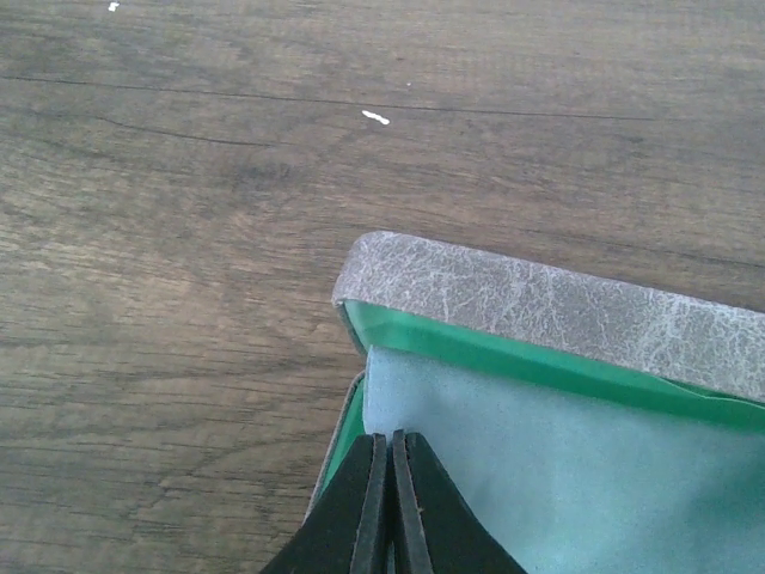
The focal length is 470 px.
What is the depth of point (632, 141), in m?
0.218
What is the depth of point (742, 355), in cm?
8.3
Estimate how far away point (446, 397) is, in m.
0.101
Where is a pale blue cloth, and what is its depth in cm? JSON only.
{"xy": [586, 484], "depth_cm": 9.9}
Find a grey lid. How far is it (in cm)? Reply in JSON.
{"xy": [678, 337], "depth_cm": 8.4}
